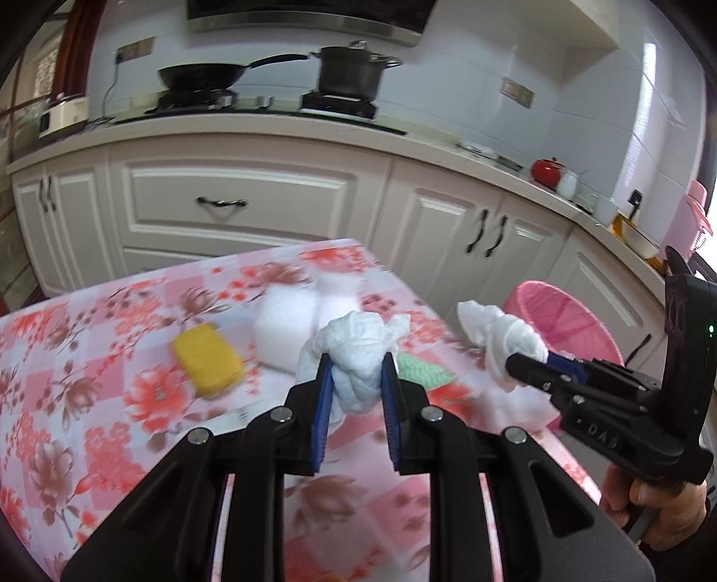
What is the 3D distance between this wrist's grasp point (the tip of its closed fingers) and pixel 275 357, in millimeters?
138

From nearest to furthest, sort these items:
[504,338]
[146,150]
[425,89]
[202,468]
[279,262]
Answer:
[202,468] < [504,338] < [279,262] < [146,150] < [425,89]

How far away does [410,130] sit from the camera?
0.944m

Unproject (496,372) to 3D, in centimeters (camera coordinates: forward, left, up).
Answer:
(18.5, -10.6, -5.9)

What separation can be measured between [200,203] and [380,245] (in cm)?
45.3

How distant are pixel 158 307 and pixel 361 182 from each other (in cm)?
46.5

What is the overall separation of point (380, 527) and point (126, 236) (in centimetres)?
87.9

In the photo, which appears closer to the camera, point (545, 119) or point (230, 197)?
point (230, 197)

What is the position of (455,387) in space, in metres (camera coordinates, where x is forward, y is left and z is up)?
(0.288, -0.112, -0.105)

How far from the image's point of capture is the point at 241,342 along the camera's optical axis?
0.276 meters

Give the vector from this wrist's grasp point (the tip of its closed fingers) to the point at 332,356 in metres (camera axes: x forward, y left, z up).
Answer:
(-0.011, 0.011, 0.007)

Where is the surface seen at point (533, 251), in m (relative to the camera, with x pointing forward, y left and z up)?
(0.697, -0.529, 0.128)

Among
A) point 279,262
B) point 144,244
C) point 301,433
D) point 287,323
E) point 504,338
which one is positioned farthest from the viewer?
point 144,244

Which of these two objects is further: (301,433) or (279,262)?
(279,262)

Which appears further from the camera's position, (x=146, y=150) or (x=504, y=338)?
(x=146, y=150)

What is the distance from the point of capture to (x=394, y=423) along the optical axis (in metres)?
0.081

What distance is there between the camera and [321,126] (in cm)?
45.9

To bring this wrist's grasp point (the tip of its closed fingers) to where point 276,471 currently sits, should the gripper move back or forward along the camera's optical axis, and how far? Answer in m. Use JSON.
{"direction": "back", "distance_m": 0.074}

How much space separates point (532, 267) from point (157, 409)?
0.929 m

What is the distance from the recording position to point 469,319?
0.684 ft

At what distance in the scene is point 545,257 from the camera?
70.7 centimetres

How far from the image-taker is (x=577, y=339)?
15.40 inches

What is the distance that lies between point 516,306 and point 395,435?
32.6 centimetres

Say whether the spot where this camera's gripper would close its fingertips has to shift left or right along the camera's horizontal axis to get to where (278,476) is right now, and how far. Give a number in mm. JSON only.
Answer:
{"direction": "left", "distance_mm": 19}

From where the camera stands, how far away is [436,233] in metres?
0.656

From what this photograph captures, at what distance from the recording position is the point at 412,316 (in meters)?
0.370

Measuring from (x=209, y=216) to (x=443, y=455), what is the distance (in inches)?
27.19
